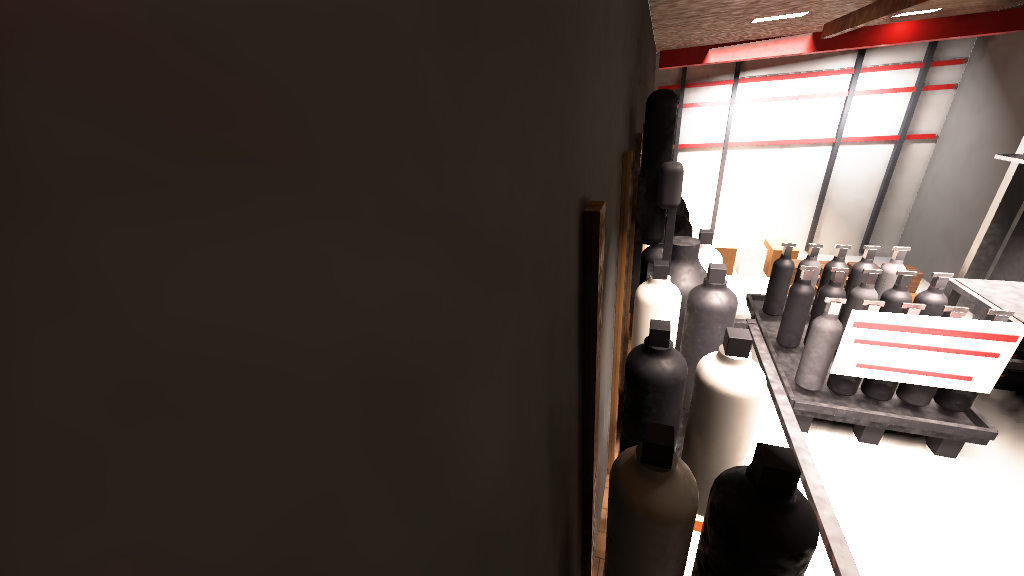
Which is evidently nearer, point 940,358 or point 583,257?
point 583,257

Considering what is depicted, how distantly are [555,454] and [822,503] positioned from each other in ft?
4.09

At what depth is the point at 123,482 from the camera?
0.325ft

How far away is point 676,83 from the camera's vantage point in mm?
4910

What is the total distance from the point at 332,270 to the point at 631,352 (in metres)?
1.13

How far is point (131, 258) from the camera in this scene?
0.317ft

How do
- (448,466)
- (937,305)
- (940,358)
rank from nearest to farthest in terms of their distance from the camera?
1. (448,466)
2. (940,358)
3. (937,305)

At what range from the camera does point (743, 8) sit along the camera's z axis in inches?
102.61

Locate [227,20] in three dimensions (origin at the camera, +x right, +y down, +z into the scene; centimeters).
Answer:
(-8.5, -8.0, 11.3)

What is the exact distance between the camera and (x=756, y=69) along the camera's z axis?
180.46 inches

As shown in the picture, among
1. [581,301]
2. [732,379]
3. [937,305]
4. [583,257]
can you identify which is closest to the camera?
[583,257]

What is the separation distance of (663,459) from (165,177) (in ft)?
2.70

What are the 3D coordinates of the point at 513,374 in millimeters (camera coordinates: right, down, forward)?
(2, 91, 398)

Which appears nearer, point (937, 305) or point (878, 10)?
point (937, 305)

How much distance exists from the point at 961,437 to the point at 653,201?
7.908ft

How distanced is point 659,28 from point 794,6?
0.91 meters

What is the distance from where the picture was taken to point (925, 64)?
4.05 metres

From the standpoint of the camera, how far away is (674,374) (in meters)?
1.08

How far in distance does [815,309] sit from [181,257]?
11.588ft

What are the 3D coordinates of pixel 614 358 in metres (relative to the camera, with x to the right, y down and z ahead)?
(0.471, 0.324, 1.740)

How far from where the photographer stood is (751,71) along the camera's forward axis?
4607mm

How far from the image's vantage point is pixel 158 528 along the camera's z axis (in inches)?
4.22

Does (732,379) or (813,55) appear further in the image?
(813,55)
